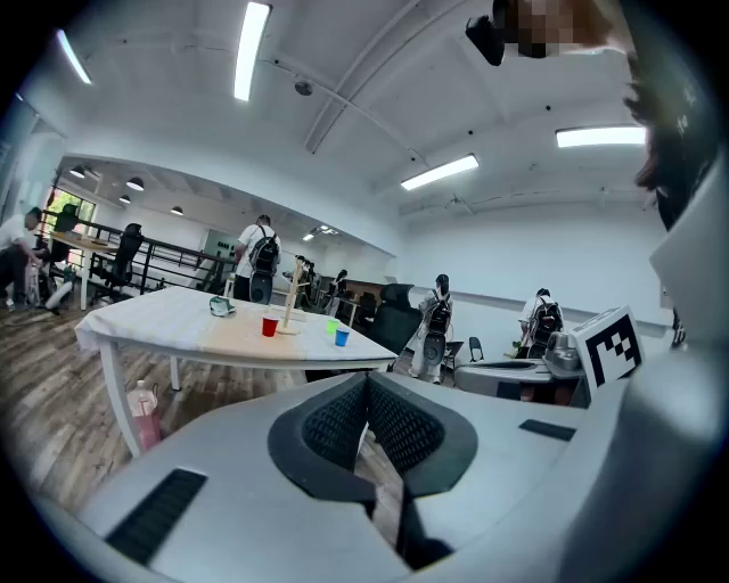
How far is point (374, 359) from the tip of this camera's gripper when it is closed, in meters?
0.731

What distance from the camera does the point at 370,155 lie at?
2811 mm

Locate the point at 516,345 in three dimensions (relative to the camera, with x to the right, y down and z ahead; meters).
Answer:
(2.498, 0.914, 2.203)

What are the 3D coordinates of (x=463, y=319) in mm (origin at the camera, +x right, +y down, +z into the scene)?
(1979, 591, 3141)

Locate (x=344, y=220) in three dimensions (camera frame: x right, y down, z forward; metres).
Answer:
(-0.413, -1.498, 3.541)

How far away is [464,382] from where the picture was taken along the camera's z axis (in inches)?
6.18

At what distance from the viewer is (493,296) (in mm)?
2717

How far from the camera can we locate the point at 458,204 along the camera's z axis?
307.9 centimetres

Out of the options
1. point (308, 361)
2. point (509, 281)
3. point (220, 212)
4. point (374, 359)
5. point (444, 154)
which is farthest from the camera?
point (220, 212)

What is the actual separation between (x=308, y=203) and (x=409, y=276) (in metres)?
2.874

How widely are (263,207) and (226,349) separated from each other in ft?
17.644

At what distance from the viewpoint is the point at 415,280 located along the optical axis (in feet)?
13.508

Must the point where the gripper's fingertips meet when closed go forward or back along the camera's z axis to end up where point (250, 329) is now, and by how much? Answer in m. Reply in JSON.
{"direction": "forward", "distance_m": 0.548}

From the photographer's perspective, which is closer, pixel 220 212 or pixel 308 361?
pixel 308 361

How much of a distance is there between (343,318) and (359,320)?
112.4cm

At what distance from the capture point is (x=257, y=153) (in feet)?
7.666

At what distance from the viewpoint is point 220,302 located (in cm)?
66.8

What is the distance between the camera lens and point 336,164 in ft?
10.503

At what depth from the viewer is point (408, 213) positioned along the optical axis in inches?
162.02

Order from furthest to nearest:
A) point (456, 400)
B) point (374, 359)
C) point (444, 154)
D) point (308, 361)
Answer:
point (444, 154) → point (374, 359) → point (308, 361) → point (456, 400)

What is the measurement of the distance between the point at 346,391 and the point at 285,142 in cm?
407.4

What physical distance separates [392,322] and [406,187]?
2509 millimetres

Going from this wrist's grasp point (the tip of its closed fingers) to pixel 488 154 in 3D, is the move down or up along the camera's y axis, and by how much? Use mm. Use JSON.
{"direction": "up", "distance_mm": 2078}

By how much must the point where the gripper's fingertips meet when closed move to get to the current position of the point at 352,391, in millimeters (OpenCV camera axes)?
(-14, 3, -22)

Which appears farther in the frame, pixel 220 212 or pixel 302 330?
pixel 220 212

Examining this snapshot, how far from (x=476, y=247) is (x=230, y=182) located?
4750mm

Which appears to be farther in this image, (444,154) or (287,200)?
(287,200)
